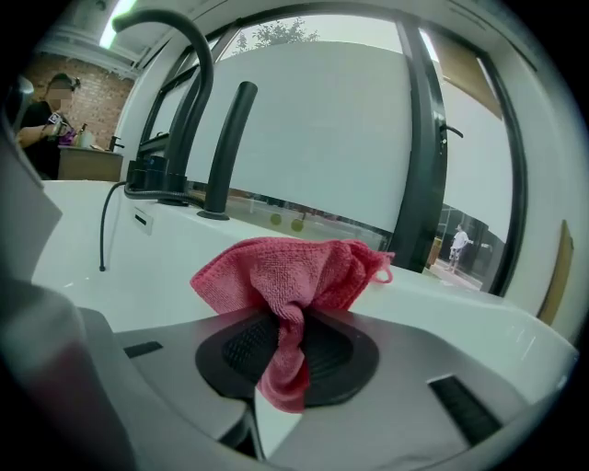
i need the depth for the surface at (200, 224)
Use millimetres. It's 133 millimetres away.
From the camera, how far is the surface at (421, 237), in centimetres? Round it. The camera is 44 centimetres from the surface at (421, 237).
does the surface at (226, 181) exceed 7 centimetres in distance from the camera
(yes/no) yes
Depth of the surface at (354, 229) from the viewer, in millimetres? Somewhere near 579 millimetres.
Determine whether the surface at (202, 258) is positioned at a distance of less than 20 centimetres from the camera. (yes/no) yes
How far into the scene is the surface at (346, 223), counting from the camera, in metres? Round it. I'd estimate 0.58 metres.
